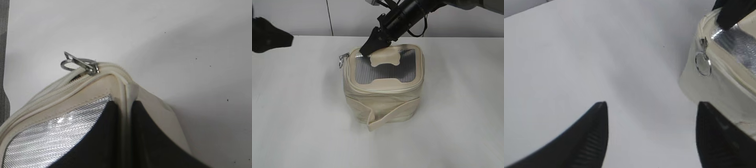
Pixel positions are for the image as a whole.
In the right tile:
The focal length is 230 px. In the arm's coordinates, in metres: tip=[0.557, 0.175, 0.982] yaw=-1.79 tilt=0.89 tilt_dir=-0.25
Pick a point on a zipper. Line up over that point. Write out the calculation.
Zipper: at (702, 63)
Where the gripper would land: (644, 160)
Offset right in the picture: about 0.060 m
Offset up in the picture: about 0.088 m
Picture right, in the arm's axes = (cos(yaw), sin(yaw)) = (cos(-1.79), sin(-1.79)) = (-0.217, -0.976)
Picture up, in the arm's axes = (-sin(yaw), cos(yaw)) = (0.976, -0.217)
Move = offset right * picture right + offset up * picture up = 0.060 * (-0.217, -0.976) + 0.088 * (0.976, -0.217) = (0.073, -0.078) m
Target = tip + move = (0.557, 0.175) + (0.073, -0.078) = (0.630, 0.097) m
Distance to move = sqrt(0.073^2 + (-0.078)^2) = 0.107 m
Lined up before the move (within 0.02 m)? 0.107 >= 0.02, so no
